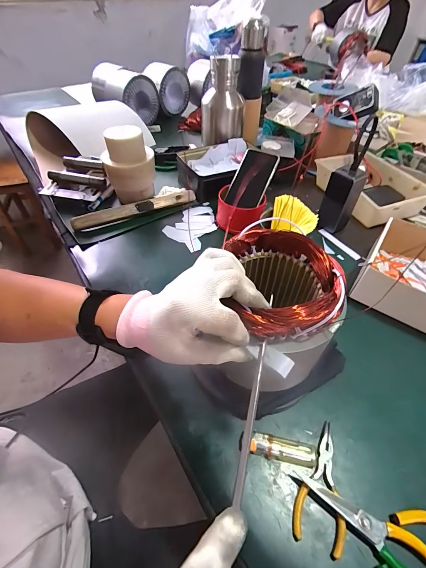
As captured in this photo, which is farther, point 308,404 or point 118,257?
point 118,257

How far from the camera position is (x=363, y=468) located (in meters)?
0.326

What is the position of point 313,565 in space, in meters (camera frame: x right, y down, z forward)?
(0.097, 0.272, 0.269)

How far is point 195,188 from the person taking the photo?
710 mm

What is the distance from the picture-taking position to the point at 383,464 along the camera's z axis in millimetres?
329

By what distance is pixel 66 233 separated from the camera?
23.86 inches

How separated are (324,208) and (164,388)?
503 millimetres

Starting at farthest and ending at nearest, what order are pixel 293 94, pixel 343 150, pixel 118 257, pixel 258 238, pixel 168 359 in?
pixel 293 94
pixel 343 150
pixel 118 257
pixel 258 238
pixel 168 359

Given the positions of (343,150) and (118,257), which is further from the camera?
(343,150)

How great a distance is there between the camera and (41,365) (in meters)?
1.236

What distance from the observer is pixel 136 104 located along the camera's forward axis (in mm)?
967

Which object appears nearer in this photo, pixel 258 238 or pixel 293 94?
pixel 258 238

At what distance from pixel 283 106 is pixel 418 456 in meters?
0.987

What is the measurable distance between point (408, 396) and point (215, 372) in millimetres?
268

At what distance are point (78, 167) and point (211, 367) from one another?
64.3 centimetres

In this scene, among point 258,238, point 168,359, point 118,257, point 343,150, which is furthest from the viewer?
point 343,150

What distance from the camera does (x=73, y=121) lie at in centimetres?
79.6

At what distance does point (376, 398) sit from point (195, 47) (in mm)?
1748

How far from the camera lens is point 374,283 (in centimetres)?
45.1

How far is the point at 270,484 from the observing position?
311mm

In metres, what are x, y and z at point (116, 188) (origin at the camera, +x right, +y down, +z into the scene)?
(-0.222, -0.220, 0.643)

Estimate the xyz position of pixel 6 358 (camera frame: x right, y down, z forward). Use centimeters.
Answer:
(-91.0, 32.7, 122.8)

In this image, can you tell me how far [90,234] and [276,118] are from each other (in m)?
0.686
